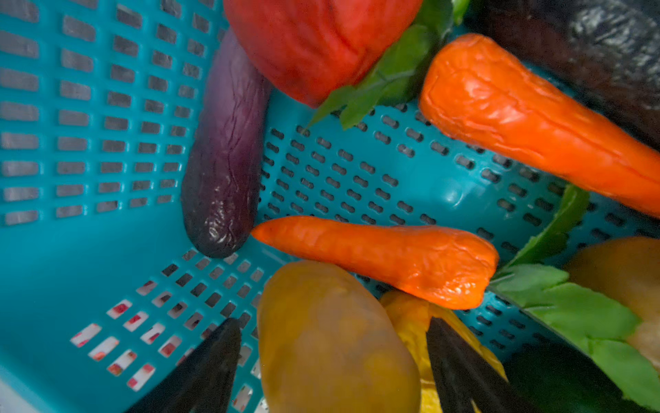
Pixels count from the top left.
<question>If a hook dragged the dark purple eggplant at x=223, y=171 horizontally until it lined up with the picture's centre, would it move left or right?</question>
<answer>Right</answer>
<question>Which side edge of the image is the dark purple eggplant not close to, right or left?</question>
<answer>Right</answer>
